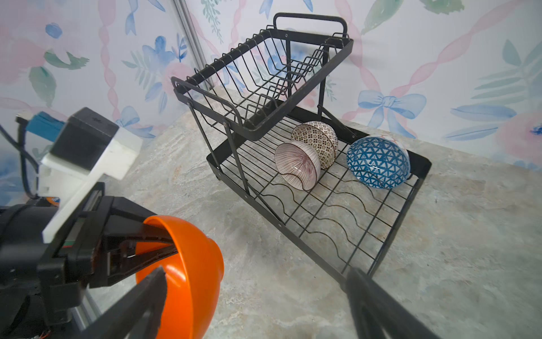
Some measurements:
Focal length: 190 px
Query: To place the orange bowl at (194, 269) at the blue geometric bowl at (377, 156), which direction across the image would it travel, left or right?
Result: Right.
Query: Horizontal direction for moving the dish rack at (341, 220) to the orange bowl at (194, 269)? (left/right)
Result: Left.
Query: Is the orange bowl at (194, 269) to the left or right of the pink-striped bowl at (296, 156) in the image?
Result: Left.
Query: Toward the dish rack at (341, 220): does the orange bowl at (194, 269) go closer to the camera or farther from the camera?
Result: Farther.
